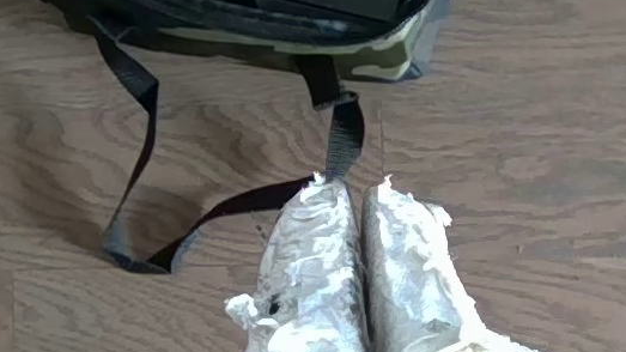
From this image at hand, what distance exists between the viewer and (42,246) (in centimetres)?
60.5

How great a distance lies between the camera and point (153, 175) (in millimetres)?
609

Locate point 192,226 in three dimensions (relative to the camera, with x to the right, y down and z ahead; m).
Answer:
(-0.096, 0.041, 0.601)

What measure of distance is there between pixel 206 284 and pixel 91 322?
0.317 feet

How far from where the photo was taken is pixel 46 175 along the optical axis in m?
0.613

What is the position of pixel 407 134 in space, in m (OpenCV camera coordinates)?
(0.072, -0.031, 0.607)

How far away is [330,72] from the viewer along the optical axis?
19.36 inches

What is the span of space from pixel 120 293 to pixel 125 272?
0.017 m

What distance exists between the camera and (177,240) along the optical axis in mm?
597

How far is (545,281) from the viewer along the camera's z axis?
0.582m

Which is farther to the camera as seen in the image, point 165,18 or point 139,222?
point 139,222

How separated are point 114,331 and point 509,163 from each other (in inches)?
13.09

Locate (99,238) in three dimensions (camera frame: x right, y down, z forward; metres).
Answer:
(-0.169, 0.050, 0.603)

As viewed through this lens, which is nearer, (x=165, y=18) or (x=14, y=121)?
(x=165, y=18)

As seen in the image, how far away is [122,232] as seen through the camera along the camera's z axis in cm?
60.2

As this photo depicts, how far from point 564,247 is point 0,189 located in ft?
1.460

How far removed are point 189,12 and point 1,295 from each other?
28.9 centimetres

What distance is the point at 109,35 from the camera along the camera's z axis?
19.32 inches

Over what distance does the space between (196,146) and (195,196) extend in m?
0.040

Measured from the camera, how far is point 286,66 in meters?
0.594
